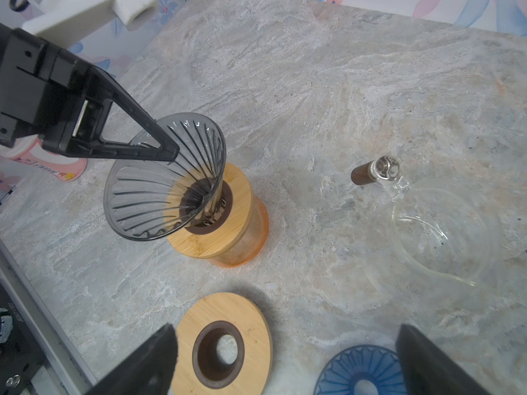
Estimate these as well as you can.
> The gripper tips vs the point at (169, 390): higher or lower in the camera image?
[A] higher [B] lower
A
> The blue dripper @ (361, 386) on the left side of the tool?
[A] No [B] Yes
A
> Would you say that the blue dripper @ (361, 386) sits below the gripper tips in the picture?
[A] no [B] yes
B
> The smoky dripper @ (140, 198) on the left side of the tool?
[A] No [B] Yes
B
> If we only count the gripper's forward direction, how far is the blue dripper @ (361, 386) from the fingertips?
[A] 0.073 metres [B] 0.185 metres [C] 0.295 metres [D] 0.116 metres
A
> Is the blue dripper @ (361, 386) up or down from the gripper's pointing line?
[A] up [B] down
B
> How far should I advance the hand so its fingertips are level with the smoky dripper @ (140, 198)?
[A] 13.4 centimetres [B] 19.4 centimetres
A
